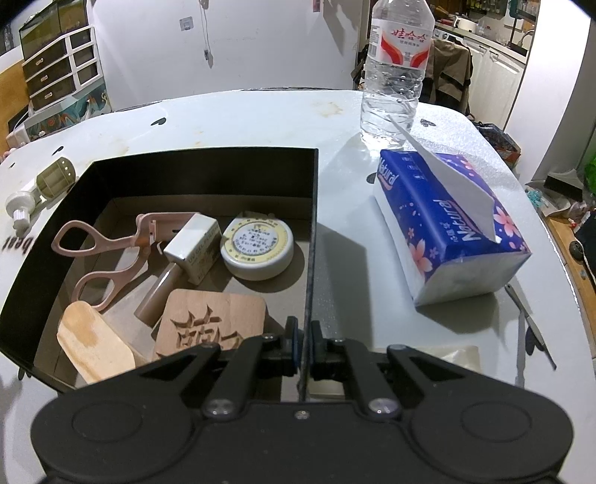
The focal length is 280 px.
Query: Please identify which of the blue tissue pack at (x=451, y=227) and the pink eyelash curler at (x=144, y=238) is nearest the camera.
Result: I'd say the blue tissue pack.
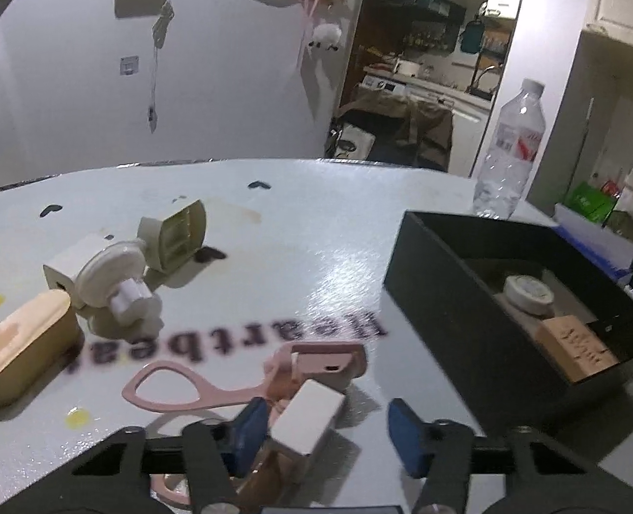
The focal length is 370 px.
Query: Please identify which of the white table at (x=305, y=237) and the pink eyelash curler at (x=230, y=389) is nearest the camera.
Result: I'd say the pink eyelash curler.
